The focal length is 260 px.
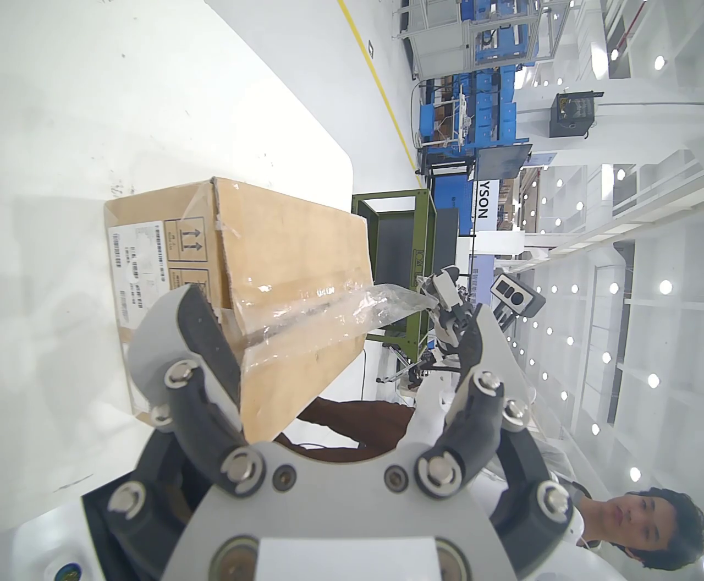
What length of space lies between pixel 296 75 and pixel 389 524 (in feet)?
6.541

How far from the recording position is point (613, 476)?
4450 mm

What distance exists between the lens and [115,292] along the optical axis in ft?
0.878

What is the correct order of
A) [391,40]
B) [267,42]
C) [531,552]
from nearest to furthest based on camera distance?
1. [531,552]
2. [267,42]
3. [391,40]

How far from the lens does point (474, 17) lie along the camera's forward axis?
113.49 inches

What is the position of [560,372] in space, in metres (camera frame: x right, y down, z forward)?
(5.126, 1.838, 5.899)

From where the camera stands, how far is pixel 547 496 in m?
0.060

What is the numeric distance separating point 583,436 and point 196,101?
7946 mm

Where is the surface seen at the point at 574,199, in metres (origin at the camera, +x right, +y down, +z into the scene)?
(5.244, -2.130, 5.616)

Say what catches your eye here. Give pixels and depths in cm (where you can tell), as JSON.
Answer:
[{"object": "clear tape strip", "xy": [379, 298]}, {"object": "white label", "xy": [137, 258], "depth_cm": 23.6}]

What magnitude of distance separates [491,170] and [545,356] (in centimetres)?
466.4

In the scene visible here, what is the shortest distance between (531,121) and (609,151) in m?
1.513

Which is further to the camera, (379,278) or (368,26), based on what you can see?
(368,26)

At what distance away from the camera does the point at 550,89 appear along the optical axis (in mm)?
4567

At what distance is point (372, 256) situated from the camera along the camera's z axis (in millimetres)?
1520

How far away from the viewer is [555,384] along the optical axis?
599.5 cm

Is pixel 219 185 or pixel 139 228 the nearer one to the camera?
pixel 219 185

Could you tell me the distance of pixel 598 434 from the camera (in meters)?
4.927
